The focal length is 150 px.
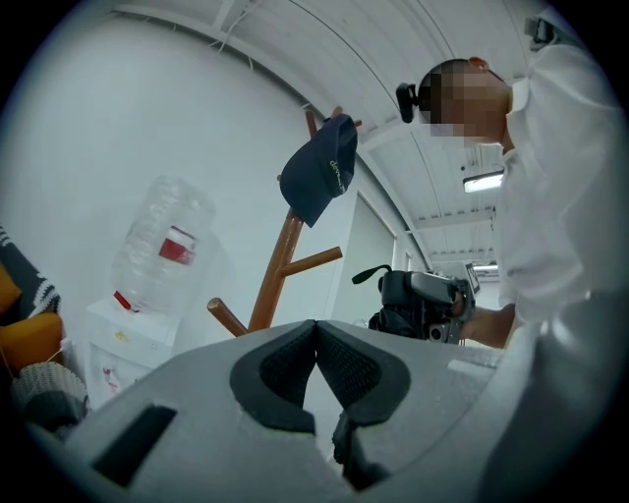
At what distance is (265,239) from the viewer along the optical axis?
85.3 centimetres

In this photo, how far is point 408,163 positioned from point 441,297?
83.86 inches

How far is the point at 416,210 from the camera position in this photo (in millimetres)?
2316

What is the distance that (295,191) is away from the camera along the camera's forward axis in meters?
0.234

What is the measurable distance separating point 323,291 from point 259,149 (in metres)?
1.126

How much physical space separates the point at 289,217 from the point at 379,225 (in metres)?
2.288

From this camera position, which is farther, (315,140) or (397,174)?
(397,174)

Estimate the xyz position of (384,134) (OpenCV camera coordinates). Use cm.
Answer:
(71.5, -118.8, 121.3)

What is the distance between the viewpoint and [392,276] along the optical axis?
181mm

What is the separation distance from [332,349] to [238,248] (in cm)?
78.7

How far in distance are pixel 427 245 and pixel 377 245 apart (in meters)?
2.080

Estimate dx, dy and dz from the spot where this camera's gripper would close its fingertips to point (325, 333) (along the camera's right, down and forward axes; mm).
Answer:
(-1, 1, -21)

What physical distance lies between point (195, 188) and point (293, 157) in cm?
43.1

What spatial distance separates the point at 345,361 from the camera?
6.9 cm

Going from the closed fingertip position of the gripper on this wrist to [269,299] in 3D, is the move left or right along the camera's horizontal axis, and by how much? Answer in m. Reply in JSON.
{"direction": "left", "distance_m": 0.076}

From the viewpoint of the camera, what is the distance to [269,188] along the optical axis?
35.45 inches

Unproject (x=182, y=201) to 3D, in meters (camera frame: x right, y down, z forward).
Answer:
(-0.442, -0.159, 0.385)

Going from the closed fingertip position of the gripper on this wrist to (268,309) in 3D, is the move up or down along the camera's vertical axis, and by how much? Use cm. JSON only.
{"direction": "down", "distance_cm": 3.7}

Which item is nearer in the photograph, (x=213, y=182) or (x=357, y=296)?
(x=213, y=182)

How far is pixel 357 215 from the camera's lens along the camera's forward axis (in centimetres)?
177.5

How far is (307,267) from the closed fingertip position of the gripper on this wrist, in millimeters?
115

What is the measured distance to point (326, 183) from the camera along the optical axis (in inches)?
9.75

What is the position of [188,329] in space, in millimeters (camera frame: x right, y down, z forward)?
(-594, 376, 519)

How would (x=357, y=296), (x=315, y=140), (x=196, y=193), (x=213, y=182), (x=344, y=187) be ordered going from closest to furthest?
(x=315, y=140)
(x=344, y=187)
(x=196, y=193)
(x=213, y=182)
(x=357, y=296)

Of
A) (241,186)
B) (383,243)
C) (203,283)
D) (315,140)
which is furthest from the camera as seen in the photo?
(383,243)

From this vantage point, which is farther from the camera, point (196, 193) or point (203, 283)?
point (203, 283)

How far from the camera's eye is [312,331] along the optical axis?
0.309 ft
